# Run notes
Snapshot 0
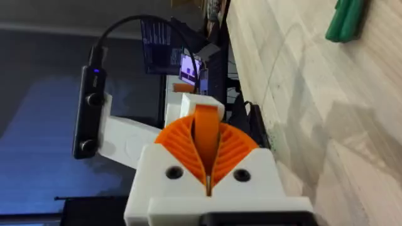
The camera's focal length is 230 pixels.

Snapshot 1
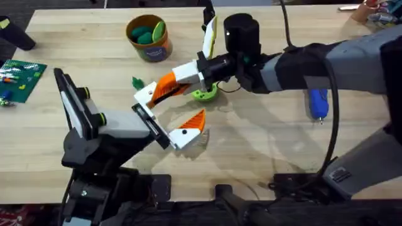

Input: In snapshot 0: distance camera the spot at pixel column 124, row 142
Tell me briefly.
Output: Looks like 305mm.
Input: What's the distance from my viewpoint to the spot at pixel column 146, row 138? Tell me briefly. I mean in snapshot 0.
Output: Looks like 309mm.
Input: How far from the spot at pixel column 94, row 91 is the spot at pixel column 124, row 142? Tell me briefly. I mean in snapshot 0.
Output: Roughly 76mm in a straight line.
